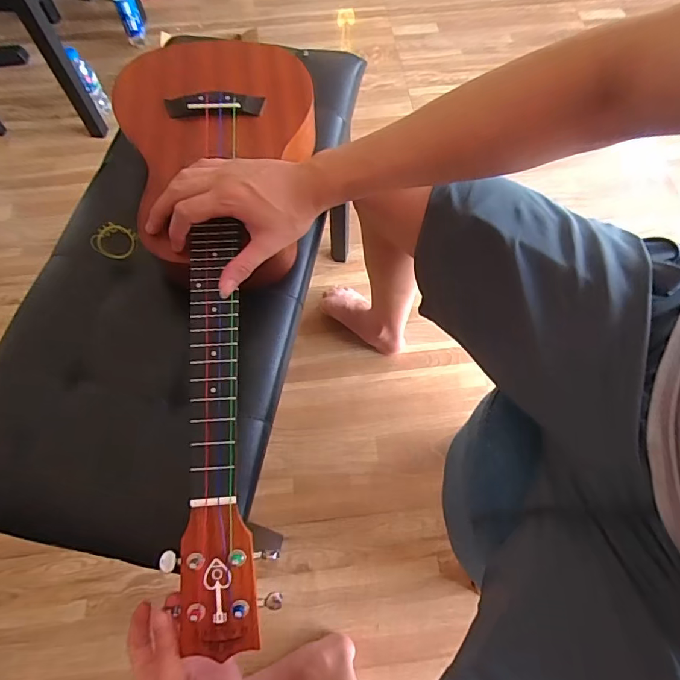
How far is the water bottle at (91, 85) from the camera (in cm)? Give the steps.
Endpoints: (71, 46), (108, 114)
Real size ≈ 22.2 cm
Apparent size = √((108 − 71)² + (114 − 46)²) = 77 px
Focal length ≈ 460 px
Distance = focal length × real size / apparent size = 460 × 22.2 / 77 = 132.6 cm
